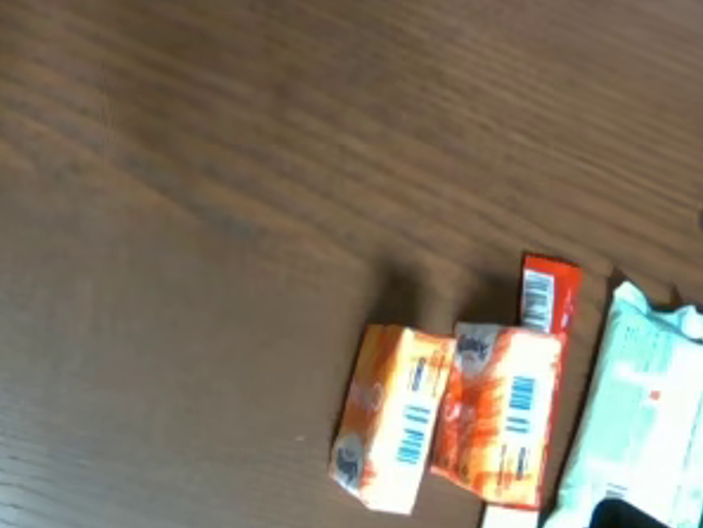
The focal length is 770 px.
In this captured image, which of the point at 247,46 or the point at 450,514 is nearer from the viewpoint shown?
the point at 247,46

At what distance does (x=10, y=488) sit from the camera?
1.027ft

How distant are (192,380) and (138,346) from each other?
29mm

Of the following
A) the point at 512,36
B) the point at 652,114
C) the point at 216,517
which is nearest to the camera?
the point at 216,517

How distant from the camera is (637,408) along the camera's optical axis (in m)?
0.394

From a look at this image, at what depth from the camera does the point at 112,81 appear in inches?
13.11

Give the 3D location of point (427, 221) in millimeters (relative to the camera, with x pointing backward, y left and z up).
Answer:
(-382, -35, 21)

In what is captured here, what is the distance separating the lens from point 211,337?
0.344 meters

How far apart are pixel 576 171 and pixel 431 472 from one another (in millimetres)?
169

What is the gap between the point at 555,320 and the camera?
39.4cm

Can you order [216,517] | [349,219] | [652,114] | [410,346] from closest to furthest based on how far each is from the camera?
1. [410,346]
2. [216,517]
3. [349,219]
4. [652,114]

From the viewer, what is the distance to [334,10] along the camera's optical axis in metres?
0.369

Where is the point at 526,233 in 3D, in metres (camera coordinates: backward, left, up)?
(-0.400, -0.086, 0.015)

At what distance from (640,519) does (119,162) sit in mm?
289

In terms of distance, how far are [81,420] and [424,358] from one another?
0.150m

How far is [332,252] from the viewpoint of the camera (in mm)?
365

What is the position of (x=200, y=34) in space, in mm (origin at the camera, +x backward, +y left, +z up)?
(-347, 70, 105)

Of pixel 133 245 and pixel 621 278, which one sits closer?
pixel 133 245

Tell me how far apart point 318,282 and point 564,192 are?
13.9cm

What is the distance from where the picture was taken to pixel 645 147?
1.396 ft

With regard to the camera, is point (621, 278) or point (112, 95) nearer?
point (112, 95)

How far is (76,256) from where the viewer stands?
1.067 ft

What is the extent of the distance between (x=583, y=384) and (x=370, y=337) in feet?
0.403
